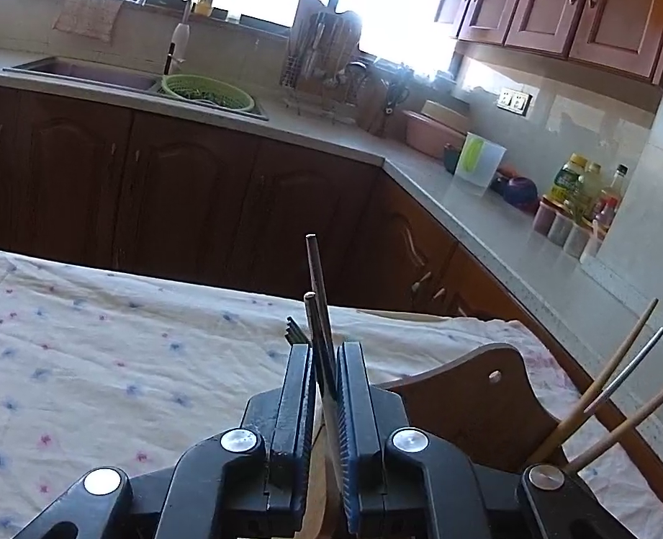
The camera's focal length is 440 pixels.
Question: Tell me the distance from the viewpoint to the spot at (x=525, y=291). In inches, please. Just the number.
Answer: 27.0

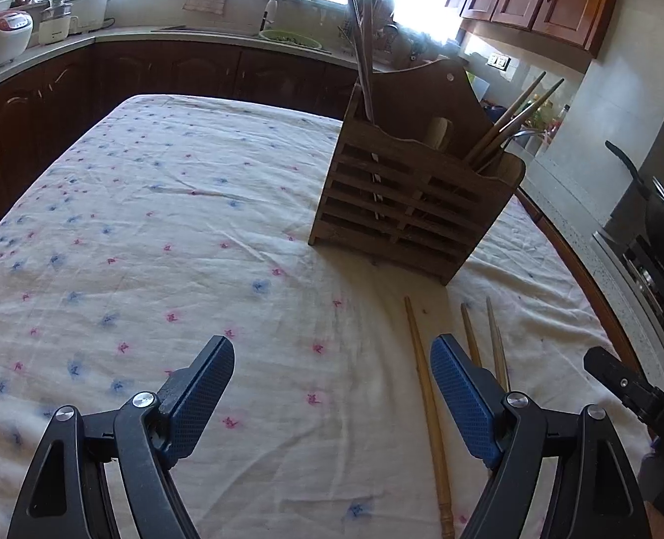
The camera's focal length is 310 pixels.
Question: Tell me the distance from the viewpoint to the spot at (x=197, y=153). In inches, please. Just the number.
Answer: 12.5

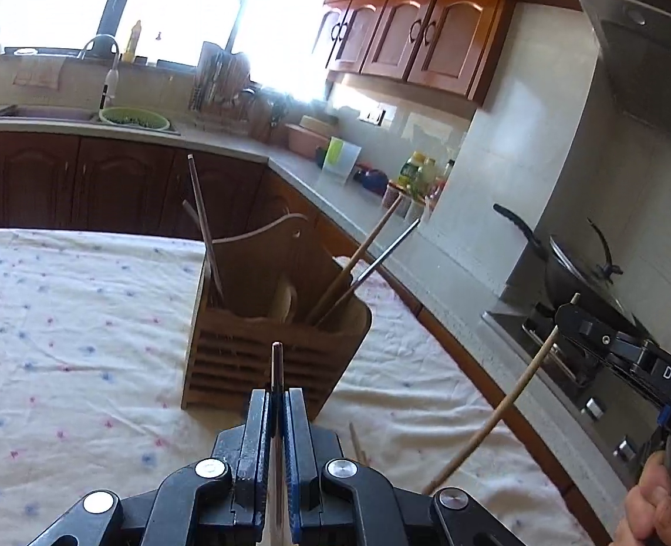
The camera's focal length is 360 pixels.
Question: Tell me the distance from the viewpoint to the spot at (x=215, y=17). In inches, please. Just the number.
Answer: 59.9

